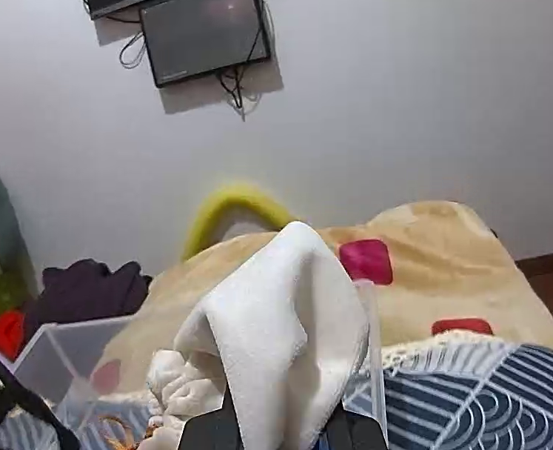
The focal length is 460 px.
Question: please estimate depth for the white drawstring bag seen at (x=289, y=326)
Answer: 0.10 m

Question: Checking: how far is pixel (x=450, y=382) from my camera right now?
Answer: 0.26 m

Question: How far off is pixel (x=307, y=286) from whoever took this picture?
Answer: 0.11 m

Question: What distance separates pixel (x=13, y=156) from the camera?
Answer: 1.61 m

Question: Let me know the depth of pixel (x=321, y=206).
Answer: 1.63 m

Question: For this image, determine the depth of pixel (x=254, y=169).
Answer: 1.60 m

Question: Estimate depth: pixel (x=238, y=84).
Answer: 1.50 m

